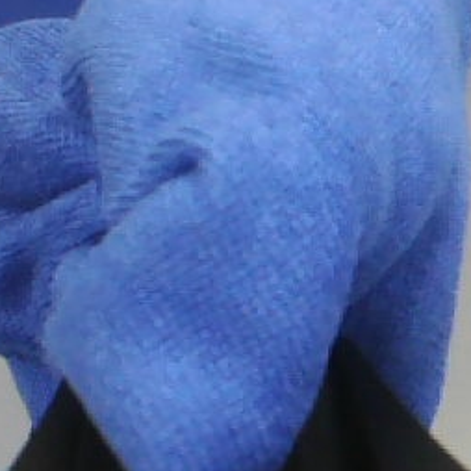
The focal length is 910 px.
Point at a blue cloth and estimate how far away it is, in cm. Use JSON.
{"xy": [216, 210], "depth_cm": 8.8}
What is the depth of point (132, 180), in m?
0.094
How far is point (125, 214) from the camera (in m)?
0.093
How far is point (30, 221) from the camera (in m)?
0.116
